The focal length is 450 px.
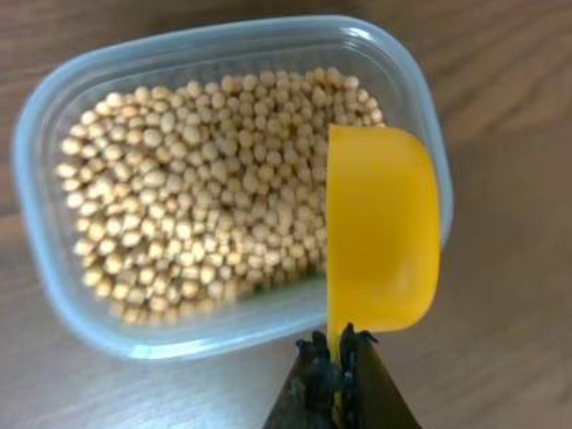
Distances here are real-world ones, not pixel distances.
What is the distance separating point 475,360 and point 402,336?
51mm

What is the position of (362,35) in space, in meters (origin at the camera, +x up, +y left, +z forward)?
(0.074, -0.032, 0.182)

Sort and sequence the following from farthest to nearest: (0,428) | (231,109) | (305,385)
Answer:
(0,428), (231,109), (305,385)

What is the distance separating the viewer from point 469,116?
267mm

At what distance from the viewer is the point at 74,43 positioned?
236mm

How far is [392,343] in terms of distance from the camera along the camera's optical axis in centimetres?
25.4

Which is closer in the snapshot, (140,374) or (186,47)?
(186,47)

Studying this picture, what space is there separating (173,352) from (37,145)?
0.291 ft

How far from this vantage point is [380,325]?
0.102 meters

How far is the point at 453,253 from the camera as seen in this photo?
262 mm

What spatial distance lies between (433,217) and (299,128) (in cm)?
11.4

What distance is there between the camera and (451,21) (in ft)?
0.880

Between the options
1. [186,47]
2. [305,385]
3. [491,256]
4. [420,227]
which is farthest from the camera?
[491,256]

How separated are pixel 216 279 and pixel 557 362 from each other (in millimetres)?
228

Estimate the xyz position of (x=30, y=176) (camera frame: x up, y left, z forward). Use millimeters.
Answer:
(13, 89, 163)

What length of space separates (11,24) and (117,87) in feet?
0.321

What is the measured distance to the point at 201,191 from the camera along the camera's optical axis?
0.622ft

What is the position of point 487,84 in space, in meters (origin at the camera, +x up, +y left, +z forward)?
(0.082, -0.127, 0.270)

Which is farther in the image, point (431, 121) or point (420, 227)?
point (431, 121)

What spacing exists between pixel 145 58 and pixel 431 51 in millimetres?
175

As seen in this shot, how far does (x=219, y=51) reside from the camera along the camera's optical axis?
0.588 ft

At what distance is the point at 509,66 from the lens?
273mm

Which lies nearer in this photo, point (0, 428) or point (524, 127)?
point (0, 428)
